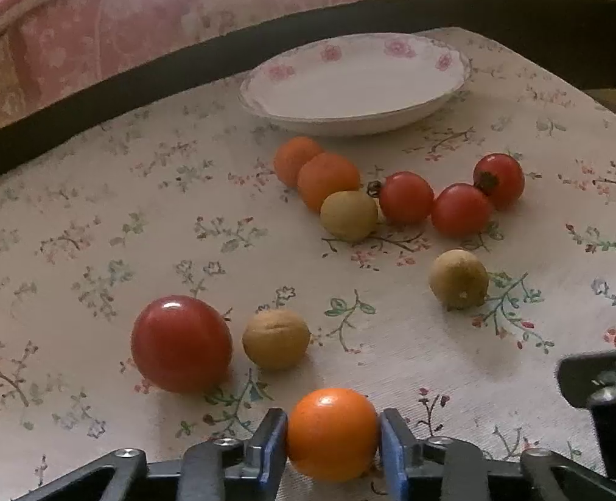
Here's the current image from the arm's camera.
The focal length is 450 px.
(1) Which one is more distant from the lens: the point at <220, 126> or the point at <478, 393>?
Solution: the point at <220, 126>
(2) Measure the point at <64, 33> to the point at <220, 126>, straight line. (Unit: cm)
Solution: 22.4cm
(3) Is the separation between the point at <537, 123> and the camera under 19cm? (yes/no)
Solution: no
(4) Depth ordering question: the point at <103, 431> in front of the point at <64, 33> relative to the camera? (yes/no)
Solution: yes
